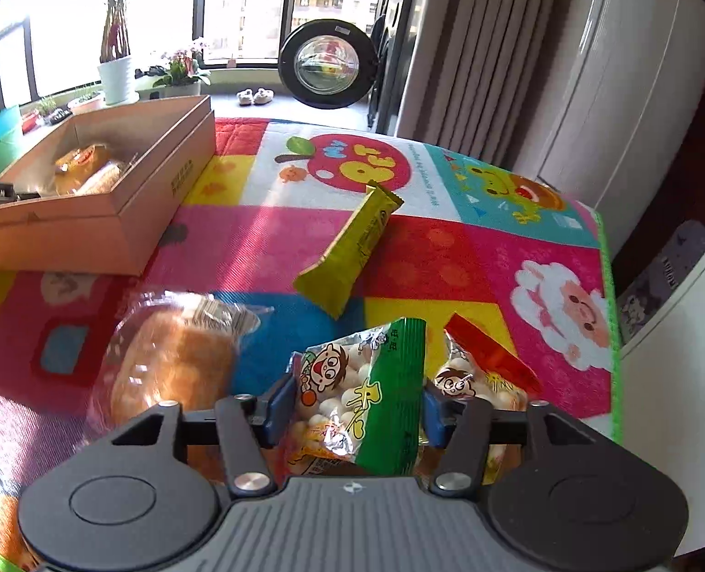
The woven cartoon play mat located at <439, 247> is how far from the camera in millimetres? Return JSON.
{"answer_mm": 272}
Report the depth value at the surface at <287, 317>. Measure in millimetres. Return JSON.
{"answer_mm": 205}
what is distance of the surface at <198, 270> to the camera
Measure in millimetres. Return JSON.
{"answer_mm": 221}
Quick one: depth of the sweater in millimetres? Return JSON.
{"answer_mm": null}
